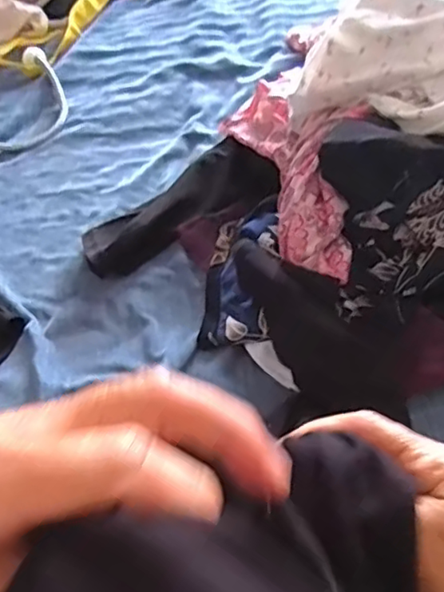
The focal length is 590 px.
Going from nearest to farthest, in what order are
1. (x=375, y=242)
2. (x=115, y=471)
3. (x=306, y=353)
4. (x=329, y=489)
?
(x=115, y=471), (x=329, y=489), (x=306, y=353), (x=375, y=242)

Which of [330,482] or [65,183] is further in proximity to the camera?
[65,183]

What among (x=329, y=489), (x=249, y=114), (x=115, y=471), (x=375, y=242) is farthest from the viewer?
(x=249, y=114)

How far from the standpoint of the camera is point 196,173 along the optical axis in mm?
623

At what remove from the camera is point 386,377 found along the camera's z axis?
1.406 ft

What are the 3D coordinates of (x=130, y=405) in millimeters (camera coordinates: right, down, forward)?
(-25, 32, 166)

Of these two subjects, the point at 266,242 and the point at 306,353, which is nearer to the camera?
the point at 306,353

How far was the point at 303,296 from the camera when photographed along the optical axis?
0.43m

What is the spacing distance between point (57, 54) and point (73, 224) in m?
0.29

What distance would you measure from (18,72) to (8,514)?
787 millimetres

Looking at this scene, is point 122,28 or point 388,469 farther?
point 122,28

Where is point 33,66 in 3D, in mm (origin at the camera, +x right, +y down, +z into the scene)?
(-226, -265, 826)

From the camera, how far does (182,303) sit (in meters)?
0.56

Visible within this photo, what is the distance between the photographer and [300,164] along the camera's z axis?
1.694 feet

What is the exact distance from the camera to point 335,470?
0.24 meters

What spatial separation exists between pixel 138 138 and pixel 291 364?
39.8cm

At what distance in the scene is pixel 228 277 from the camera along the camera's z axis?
1.768ft

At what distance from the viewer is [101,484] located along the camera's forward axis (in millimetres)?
140

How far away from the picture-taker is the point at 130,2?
0.90 meters

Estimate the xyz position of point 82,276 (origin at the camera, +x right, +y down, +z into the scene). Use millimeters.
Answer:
(-133, -13, 604)

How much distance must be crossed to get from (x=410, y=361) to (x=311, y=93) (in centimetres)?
23.8

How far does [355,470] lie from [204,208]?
399 mm

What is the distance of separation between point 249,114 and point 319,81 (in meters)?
0.13
